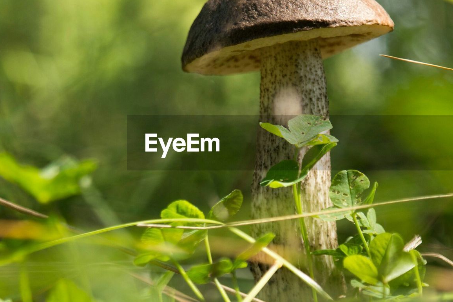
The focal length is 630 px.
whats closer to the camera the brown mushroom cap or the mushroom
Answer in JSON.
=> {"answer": "brown mushroom cap"}
